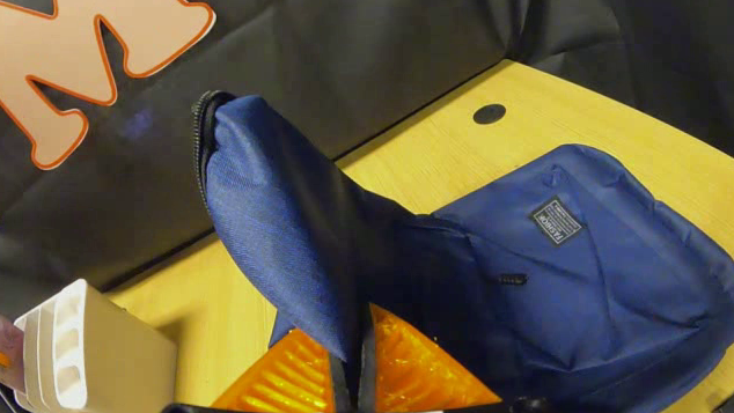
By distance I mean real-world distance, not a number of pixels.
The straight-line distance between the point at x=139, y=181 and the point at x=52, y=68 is 23.8 cm.
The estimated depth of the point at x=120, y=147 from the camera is 44.6 cm.
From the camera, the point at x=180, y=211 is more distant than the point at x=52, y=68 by 22.4 cm.
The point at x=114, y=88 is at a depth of 39.2 cm.
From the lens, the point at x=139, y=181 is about 49.2 cm away.
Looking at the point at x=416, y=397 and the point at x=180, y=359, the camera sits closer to the point at x=416, y=397.
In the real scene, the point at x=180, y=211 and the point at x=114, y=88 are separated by 25.0 cm, point to point.
